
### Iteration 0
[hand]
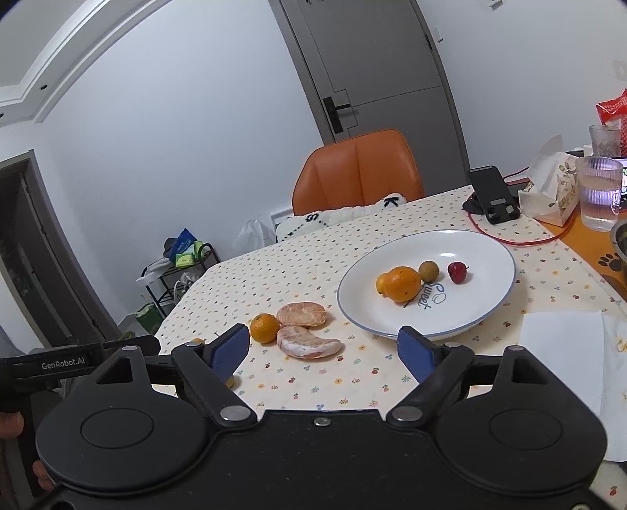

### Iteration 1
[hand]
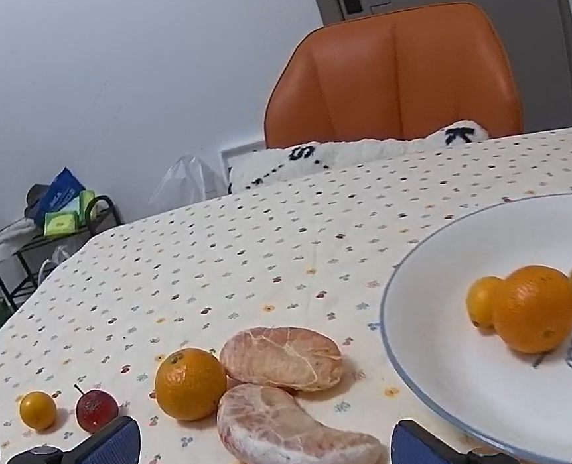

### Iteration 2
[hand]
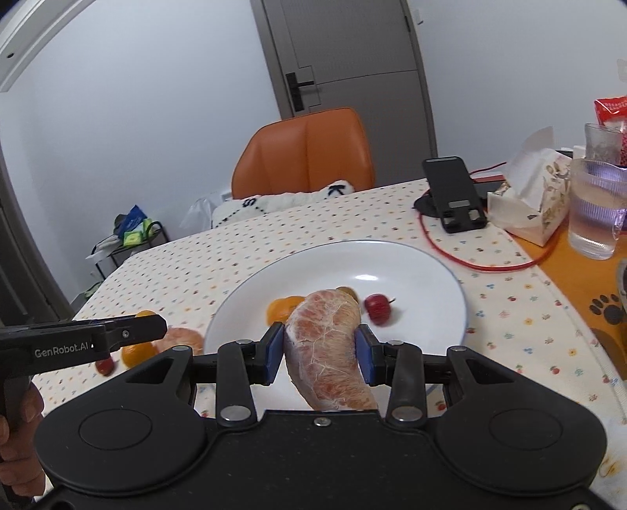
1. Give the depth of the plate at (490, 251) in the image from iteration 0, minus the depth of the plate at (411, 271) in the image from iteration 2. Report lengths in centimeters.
6 centimetres
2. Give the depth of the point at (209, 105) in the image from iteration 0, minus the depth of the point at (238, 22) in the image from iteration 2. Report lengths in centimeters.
40 centimetres
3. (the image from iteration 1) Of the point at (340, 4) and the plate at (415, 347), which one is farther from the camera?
the point at (340, 4)
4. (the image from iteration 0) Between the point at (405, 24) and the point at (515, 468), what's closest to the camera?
the point at (515, 468)
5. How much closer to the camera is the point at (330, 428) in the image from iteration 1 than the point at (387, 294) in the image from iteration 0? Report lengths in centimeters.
11 centimetres
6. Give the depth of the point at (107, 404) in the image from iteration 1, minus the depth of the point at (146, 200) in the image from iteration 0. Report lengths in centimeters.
-166 centimetres
